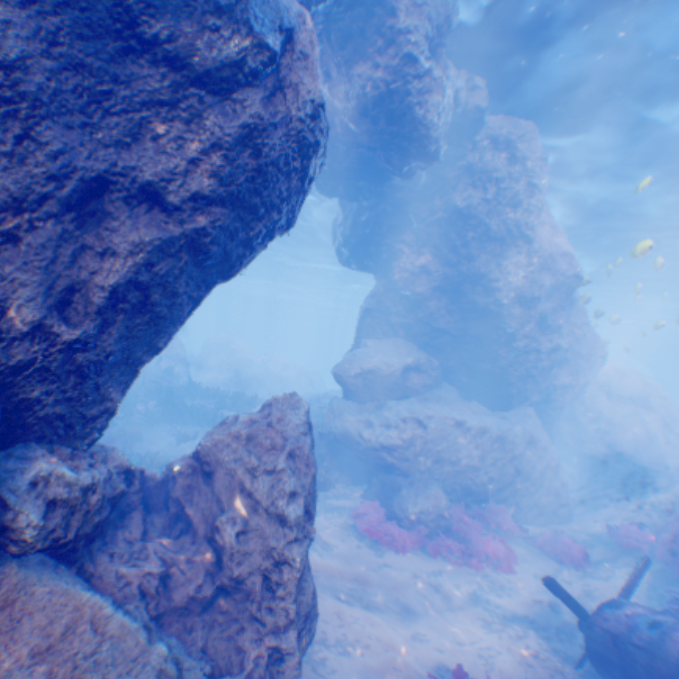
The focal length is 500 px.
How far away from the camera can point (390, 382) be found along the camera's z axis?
1741cm

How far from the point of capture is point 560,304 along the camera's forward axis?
18248 millimetres

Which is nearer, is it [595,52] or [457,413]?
[595,52]

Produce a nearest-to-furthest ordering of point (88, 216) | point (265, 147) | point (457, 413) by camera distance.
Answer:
point (88, 216)
point (265, 147)
point (457, 413)

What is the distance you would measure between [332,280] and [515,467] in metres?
36.1

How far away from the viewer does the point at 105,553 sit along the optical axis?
19.1ft

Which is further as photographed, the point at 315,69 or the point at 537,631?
the point at 537,631

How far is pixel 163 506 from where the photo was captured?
7.92 meters

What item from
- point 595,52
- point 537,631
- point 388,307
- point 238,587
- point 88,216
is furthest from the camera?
point 388,307

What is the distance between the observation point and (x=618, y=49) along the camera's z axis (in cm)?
1306

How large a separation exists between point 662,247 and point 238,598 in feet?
94.8

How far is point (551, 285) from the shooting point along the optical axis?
1754 cm

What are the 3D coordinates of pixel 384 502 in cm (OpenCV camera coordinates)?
(122, 478, 1477)

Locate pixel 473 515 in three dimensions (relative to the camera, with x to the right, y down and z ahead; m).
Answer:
(3.93, 5.33, 15.61)

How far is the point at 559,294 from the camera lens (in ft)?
59.2

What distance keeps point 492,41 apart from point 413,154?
144 inches

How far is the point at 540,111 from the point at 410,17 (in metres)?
7.28

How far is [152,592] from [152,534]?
1.25m

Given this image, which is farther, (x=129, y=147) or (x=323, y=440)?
(x=323, y=440)

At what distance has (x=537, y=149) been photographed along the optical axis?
16138 millimetres

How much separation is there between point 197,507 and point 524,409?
532 inches

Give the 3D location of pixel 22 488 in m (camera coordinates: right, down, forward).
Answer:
(-2.95, 1.39, 4.31)

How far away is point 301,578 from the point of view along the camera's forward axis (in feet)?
23.0
